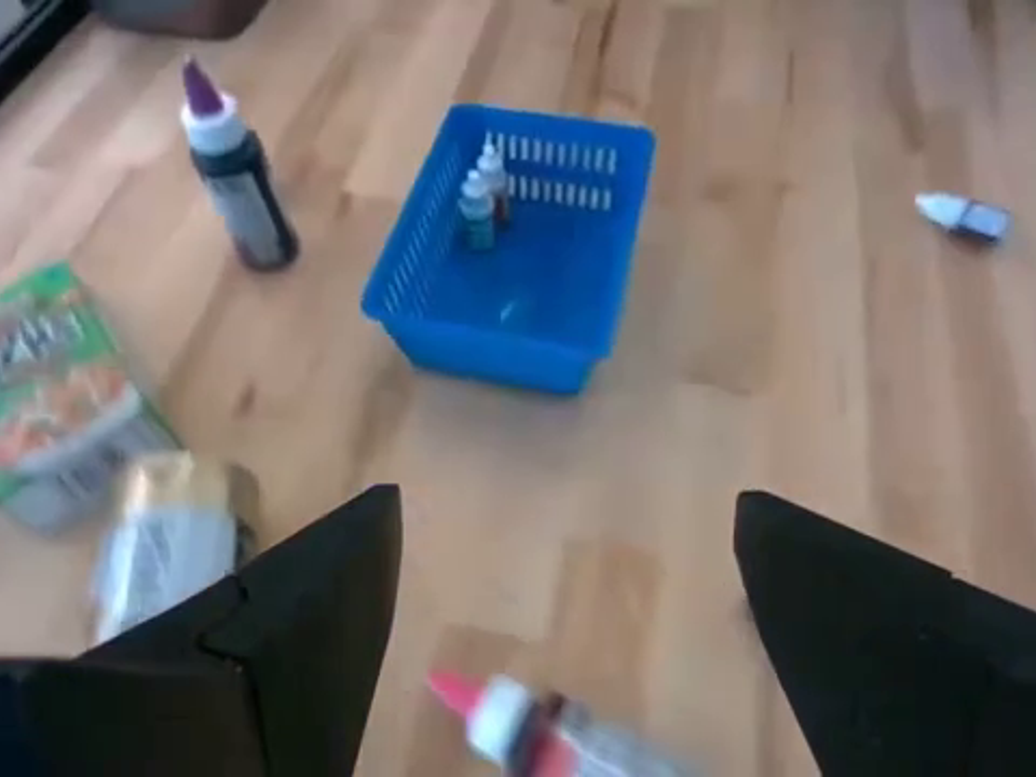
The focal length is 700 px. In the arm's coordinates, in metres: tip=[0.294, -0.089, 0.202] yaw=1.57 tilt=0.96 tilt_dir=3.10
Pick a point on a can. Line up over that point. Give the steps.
Can: at (182, 540)
Where the gripper would land: (515, 721)
Offset right in the picture ≈ -0.124 m
Offset up in the picture ≈ 0.058 m
Picture right, in the arm's axes = (cos(yaw), sin(yaw)) = (cos(1.57), sin(1.57)) = (0.001, 1.000)
Picture up, in the arm's axes = (-sin(yaw), cos(yaw)) = (-1.000, 0.001)
Move = offset right × picture right + offset up × picture up = -0.124 × (0.001, 1.000) + 0.058 × (-1.000, 0.001) = (-0.058, -0.124) m
Goal = tip + move = (0.294, -0.089) + (-0.058, -0.124) = (0.236, -0.213) m
Length of the move = √((-0.058)² + (-0.124)²) = 0.137 m
Lined up to begin with (within 0.02 m)? 0.137 ≥ 0.02, so no
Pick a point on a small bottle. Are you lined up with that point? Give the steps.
Small bottle: at (225, 143)
Where the gripper would land: (515, 721)
Offset right in the picture ≈ -0.139 m
Offset up in the picture ≈ 0.243 m
Picture right, in the arm's axes = (cos(yaw), sin(yaw)) = (cos(1.57), sin(1.57)) = (0.001, 1.000)
Picture up, in the arm's axes = (-sin(yaw), cos(yaw)) = (-1.000, 0.001)
Move = offset right × picture right + offset up × picture up = -0.139 × (0.001, 1.000) + 0.243 × (-1.000, 0.001) = (-0.243, -0.139) m
Goal = tip + move = (0.294, -0.089) + (-0.243, -0.139) = (0.051, -0.228) m
Length of the move = √((-0.243)² + (-0.139)²) = 0.280 m
Lined up (within 0.02 m)? 0.280 ≥ 0.02, so no
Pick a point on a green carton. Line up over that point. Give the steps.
Green carton: at (48, 406)
Where the gripper would land: (515, 721)
Offset right in the picture ≈ -0.206 m
Offset up in the picture ≈ 0.127 m
Picture right, in the arm's axes = (cos(yaw), sin(yaw)) = (cos(1.57), sin(1.57)) = (0.001, 1.000)
Picture up, in the arm's axes = (-sin(yaw), cos(yaw)) = (-1.000, 0.001)
Move = offset right × picture right + offset up × picture up = -0.206 × (0.001, 1.000) + 0.127 × (-1.000, 0.001) = (-0.127, -0.206) m
Goal = tip + move = (0.294, -0.089) + (-0.127, -0.206) = (0.167, -0.295) m
Length of the move = √((-0.127)² + (-0.206)²) = 0.242 m
Lined up to begin with (within 0.02 m)? 0.242 ≥ 0.02, so no
